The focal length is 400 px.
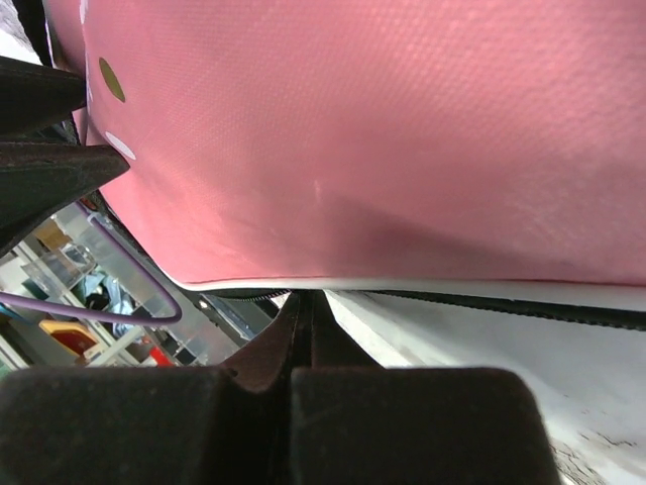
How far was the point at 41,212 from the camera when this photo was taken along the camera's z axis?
124 mm

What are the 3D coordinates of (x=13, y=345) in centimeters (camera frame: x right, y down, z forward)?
(-144.6, 46.5, 181.4)

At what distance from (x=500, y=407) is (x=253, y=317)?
0.245 meters

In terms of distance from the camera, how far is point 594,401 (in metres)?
0.099

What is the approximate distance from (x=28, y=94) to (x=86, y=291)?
2159 mm

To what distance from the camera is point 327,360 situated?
0.082m

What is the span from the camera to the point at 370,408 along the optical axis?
3.2 cm

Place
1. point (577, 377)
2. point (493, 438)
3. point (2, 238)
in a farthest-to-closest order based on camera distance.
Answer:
point (2, 238) > point (577, 377) > point (493, 438)

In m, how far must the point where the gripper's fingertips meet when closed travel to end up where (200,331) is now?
0.342

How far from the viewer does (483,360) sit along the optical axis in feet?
0.390

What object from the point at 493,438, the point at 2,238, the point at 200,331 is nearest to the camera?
the point at 493,438

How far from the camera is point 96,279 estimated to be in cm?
197.3

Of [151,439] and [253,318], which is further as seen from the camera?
[253,318]

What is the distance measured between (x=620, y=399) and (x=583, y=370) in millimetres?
10

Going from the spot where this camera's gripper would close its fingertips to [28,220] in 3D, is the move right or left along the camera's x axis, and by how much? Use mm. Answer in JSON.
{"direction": "left", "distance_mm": 87}

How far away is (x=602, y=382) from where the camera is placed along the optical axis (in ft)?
0.303

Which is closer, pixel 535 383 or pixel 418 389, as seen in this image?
pixel 418 389

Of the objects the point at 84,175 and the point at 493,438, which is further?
the point at 84,175

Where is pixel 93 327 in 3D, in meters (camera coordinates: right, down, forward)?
(-1.095, 0.392, 1.850)

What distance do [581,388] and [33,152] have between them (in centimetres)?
15.6

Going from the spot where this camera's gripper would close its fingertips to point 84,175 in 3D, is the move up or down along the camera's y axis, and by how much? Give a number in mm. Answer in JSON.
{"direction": "up", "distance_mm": 41}

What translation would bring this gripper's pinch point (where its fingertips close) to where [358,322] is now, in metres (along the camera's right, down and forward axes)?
(0.019, 0.012, 0.012)

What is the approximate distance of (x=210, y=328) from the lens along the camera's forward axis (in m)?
0.396

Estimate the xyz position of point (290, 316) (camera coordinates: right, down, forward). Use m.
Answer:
(-0.010, 0.020, 0.112)

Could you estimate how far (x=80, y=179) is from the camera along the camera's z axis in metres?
0.122

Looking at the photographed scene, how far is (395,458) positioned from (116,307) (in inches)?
83.47
